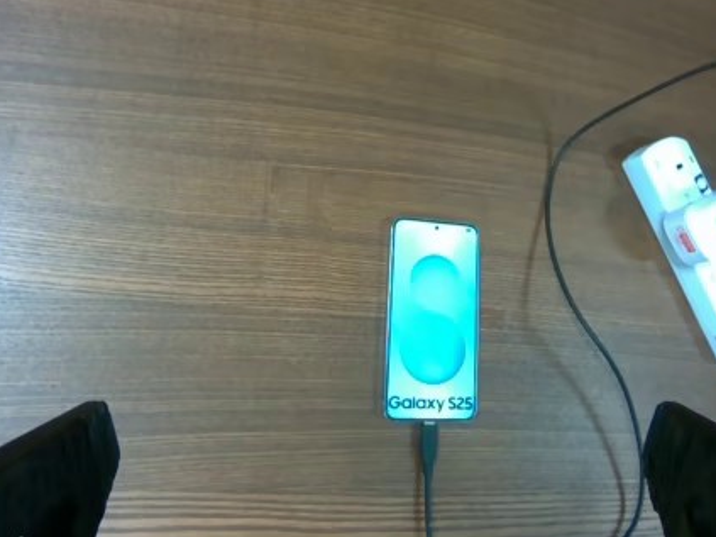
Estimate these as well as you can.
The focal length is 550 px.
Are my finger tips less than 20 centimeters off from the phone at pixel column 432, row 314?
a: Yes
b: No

b

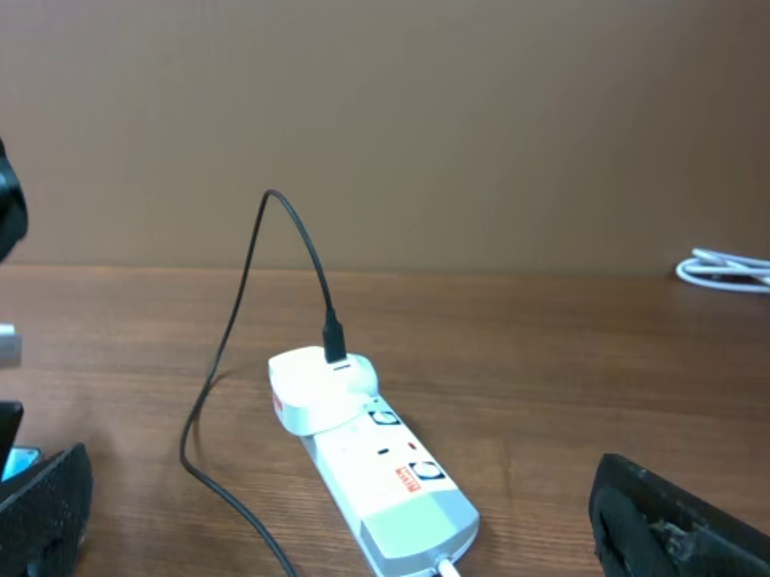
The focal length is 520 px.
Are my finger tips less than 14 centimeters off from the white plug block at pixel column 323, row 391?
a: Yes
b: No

b

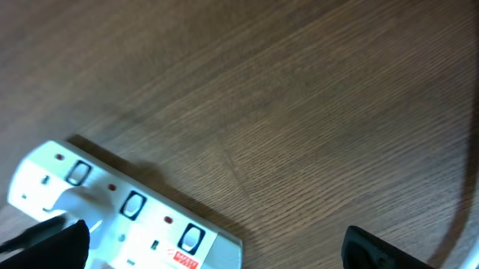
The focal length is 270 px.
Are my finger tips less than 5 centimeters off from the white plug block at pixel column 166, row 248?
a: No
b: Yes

a

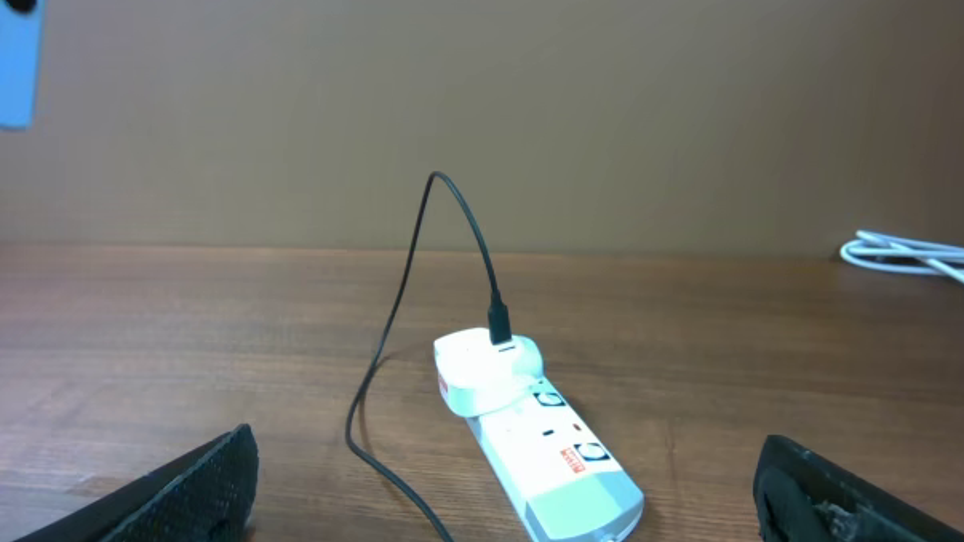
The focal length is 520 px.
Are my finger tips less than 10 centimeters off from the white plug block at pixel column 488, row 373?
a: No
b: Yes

a

